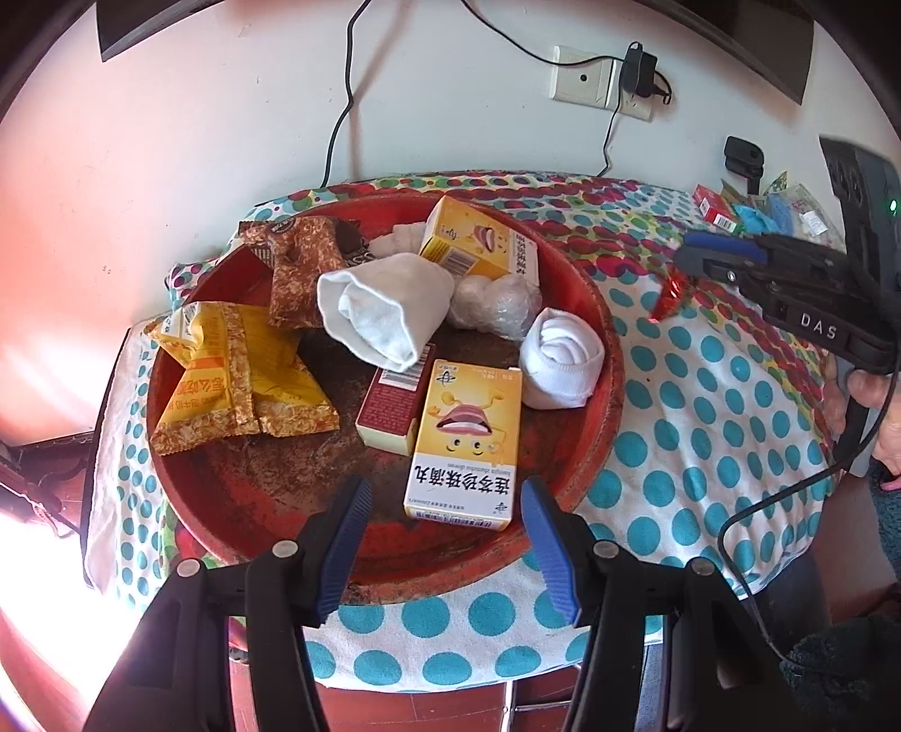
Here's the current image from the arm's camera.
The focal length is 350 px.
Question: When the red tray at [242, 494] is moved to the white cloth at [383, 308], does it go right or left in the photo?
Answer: Right.

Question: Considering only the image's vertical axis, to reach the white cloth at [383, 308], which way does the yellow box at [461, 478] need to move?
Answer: Up.

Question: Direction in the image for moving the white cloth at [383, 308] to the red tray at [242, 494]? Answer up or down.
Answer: Down.

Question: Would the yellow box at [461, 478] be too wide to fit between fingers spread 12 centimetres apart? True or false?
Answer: False.

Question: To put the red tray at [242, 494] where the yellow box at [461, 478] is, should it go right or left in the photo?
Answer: Right.

